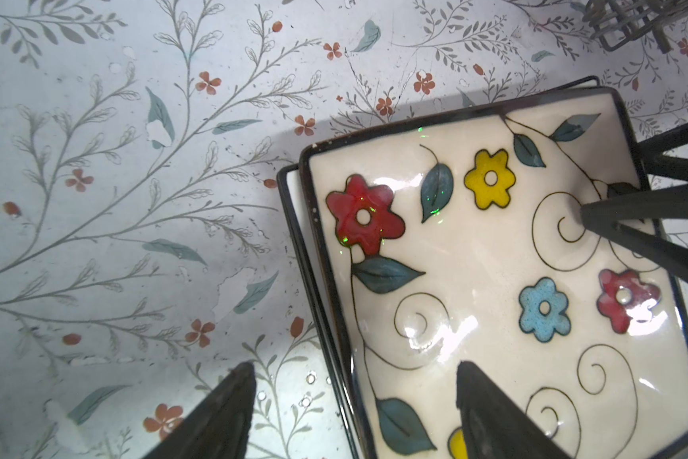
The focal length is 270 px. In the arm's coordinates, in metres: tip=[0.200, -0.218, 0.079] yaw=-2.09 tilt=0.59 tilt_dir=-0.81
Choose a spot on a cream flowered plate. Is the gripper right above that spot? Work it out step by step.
Cream flowered plate: at (467, 269)
Going straight down, the gripper lands at: (342, 344)
Gap right in the picture: about 0.073 m
Gap up in the picture: about 0.032 m
Picture right, in the arm's axes = (cos(yaw), sin(yaw)) = (cos(-2.09), sin(-2.09)) = (-0.496, -0.868)
Picture up, in the arm's axes = (-sin(yaw), cos(yaw)) = (0.868, -0.496)
Move = gap right * picture right + gap up * picture up = 0.073 * (-0.496, -0.868) + 0.032 * (0.868, -0.496) = (-0.008, -0.079) m
Goal = tip + move = (0.200, -0.218) + (-0.008, -0.079) = (0.192, -0.297) m
Length of the move = sqrt((-0.008)^2 + (-0.079)^2) = 0.079 m
Lined up (within 0.02 m)? 0.079 >= 0.02, so no
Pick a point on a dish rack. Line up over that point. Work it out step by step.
Dish rack: at (623, 12)
Going straight down, the gripper lands at: (342, 344)
Gap right in the picture: about 0.255 m
Gap up in the picture: about 0.238 m
Picture right, in the arm's axes = (cos(yaw), sin(yaw)) = (cos(-2.09), sin(-2.09)) = (-0.496, -0.868)
Picture up, in the arm's axes = (-sin(yaw), cos(yaw)) = (0.868, -0.496)
Move = gap right * picture right + gap up * picture up = 0.255 * (-0.496, -0.868) + 0.238 * (0.868, -0.496) = (0.080, -0.339) m
Goal = tip + move = (0.200, -0.218) + (0.080, -0.339) = (0.280, -0.557) m
Length of the move = sqrt(0.080^2 + (-0.339)^2) = 0.348 m
Lined up before the move (within 0.02 m)? 0.348 >= 0.02, so no
